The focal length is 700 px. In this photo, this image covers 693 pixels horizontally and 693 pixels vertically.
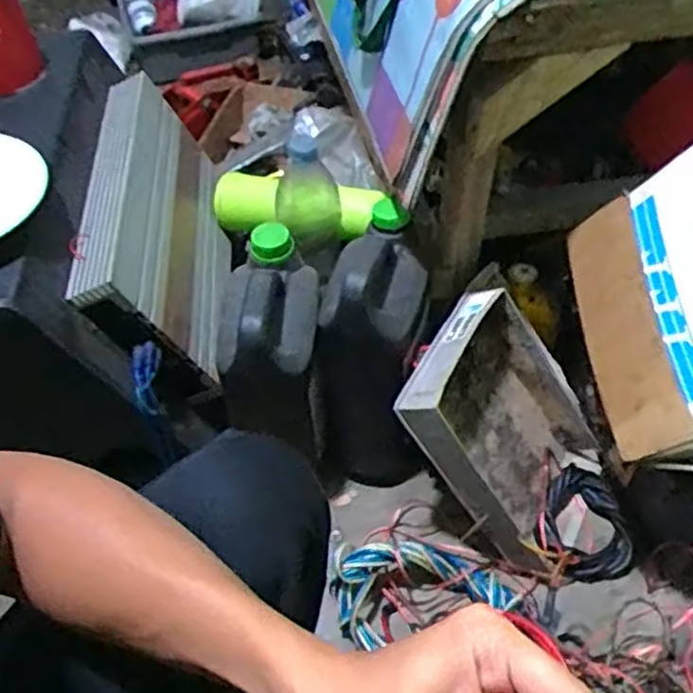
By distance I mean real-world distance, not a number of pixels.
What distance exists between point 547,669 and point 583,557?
0.65 metres

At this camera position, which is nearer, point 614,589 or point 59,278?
point 59,278

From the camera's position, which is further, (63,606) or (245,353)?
(245,353)

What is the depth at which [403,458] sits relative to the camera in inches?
36.86

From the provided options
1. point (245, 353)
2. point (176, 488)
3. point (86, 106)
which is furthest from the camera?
point (86, 106)

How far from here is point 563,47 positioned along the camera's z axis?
632 millimetres

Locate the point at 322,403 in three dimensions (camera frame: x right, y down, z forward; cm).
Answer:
(-2.9, 6.9, 84.5)

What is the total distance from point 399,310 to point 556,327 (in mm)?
255

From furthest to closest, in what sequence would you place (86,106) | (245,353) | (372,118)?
(86,106) → (372,118) → (245,353)

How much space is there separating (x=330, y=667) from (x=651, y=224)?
571 mm

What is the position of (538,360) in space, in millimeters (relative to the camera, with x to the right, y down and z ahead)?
(245, 18, 893)

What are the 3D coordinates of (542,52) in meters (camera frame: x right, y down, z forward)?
(0.178, -0.266, 0.634)

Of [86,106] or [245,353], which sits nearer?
[245,353]

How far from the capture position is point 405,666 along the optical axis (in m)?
0.28

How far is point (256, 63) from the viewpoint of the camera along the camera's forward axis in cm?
151.0

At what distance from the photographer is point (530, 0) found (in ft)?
1.92

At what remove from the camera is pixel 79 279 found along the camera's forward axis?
0.73 m

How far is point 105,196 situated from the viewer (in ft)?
2.69

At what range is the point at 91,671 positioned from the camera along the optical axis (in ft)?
1.35

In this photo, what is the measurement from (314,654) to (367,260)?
1.671ft

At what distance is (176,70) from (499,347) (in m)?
1.25

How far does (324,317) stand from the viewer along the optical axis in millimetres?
803

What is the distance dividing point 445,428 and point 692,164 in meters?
0.35
